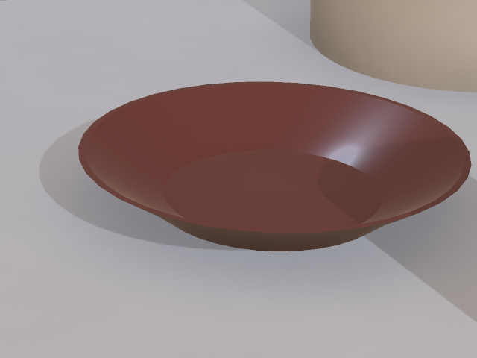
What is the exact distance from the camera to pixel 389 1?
842mm

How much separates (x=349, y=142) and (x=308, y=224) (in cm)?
8.1

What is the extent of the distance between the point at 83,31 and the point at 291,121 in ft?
0.635

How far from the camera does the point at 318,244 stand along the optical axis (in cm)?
66.7

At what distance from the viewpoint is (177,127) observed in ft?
2.482

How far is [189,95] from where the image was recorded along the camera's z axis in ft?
2.529

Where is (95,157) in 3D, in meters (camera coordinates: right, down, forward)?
(-0.060, -0.009, 0.702)

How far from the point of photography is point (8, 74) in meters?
0.855

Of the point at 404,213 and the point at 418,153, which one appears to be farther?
the point at 418,153

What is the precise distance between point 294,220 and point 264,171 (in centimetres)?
5.1

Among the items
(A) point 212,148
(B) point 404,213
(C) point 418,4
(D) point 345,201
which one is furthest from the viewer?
(C) point 418,4

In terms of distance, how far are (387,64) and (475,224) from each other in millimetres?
174

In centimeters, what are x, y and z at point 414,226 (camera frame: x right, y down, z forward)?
(7.3, 2.0, 69.8)

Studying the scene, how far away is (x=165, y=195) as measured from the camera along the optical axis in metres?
0.711

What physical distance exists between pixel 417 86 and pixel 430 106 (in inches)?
1.08

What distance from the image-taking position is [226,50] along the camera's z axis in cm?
89.7

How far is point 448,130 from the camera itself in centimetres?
73.4

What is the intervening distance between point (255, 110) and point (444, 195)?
13.4 centimetres

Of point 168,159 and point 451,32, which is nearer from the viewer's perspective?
point 168,159

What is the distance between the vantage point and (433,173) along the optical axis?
2.328 feet

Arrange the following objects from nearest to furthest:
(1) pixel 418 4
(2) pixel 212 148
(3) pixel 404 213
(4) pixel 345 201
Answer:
(3) pixel 404 213 → (4) pixel 345 201 → (2) pixel 212 148 → (1) pixel 418 4

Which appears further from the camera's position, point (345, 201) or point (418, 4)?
point (418, 4)

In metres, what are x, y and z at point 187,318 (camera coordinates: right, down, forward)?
(-0.019, 0.051, 0.619)
